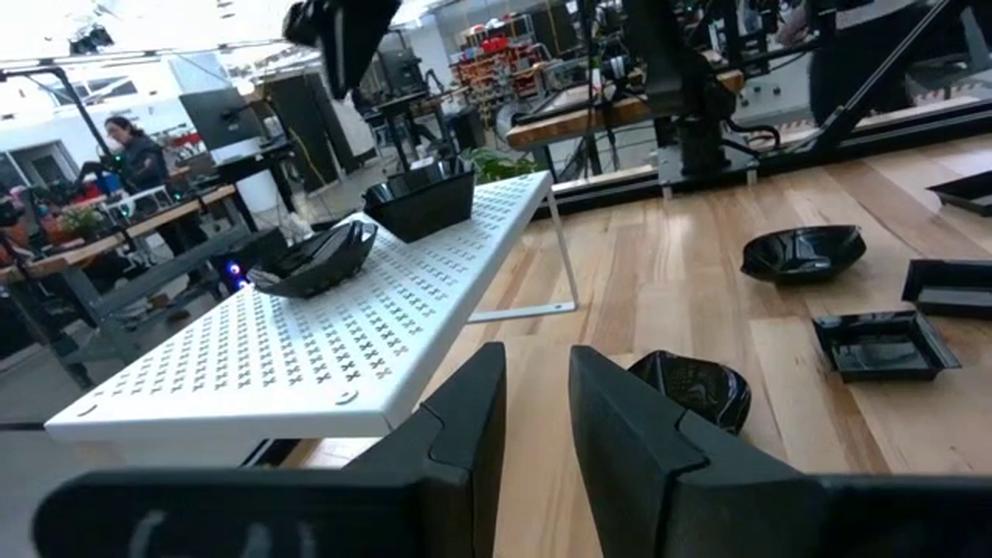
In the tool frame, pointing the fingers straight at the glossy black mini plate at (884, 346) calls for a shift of 9.3in right and 3.6in down.
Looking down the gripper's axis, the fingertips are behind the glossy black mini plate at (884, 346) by 7.4in.
